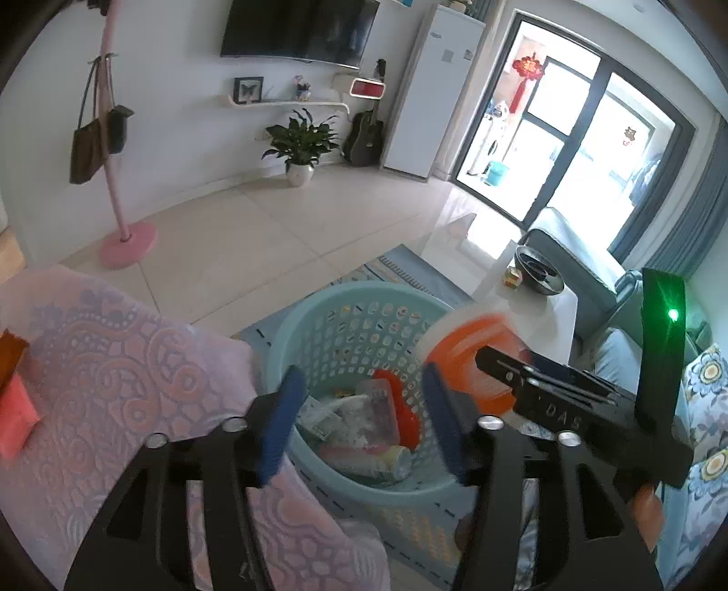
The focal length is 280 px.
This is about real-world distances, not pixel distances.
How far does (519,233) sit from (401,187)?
3.923ft

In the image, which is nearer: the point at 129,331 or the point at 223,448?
the point at 223,448

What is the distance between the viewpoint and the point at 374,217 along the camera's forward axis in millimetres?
1722

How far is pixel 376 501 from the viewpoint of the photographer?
0.183 meters

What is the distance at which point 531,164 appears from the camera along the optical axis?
9.261ft

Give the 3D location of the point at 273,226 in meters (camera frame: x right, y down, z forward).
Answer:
(-0.483, -0.401, 1.406)

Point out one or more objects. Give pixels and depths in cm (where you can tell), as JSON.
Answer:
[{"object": "pink packet", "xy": [14, 414]}, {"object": "light blue perforated basket", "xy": [328, 328], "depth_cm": 33.6}, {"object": "pink patterned cloth", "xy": [100, 364]}]

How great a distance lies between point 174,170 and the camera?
1180mm

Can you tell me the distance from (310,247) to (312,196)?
0.545 meters

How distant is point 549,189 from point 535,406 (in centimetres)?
271.7

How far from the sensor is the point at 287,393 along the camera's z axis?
0.098m

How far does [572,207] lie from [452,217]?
1449 mm

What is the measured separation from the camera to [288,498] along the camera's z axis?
0.111 m

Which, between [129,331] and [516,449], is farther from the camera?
[129,331]

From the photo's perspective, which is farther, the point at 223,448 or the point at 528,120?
the point at 528,120

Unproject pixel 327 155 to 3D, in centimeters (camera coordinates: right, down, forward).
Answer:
(-28.9, -118.5, 203.2)

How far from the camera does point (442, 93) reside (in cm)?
175.7

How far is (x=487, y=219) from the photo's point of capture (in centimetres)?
226.4
